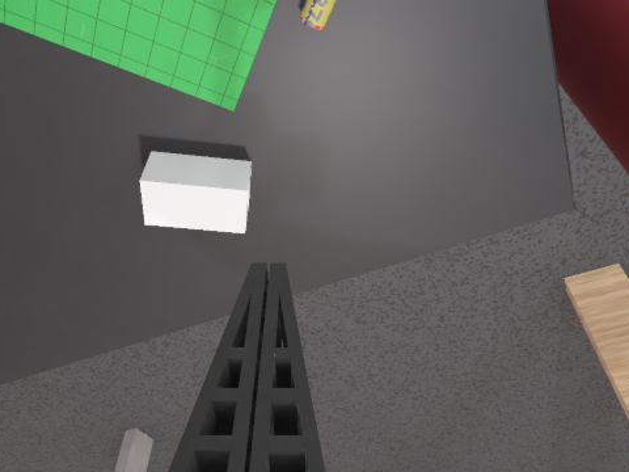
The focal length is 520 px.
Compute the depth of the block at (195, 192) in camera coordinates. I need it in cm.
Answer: 32.8 cm
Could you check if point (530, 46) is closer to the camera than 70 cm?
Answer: yes
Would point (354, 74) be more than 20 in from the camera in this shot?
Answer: no
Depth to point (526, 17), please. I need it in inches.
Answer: 11.3 in
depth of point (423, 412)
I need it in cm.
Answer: 192.4 cm
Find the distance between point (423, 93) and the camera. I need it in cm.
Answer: 31.9 cm
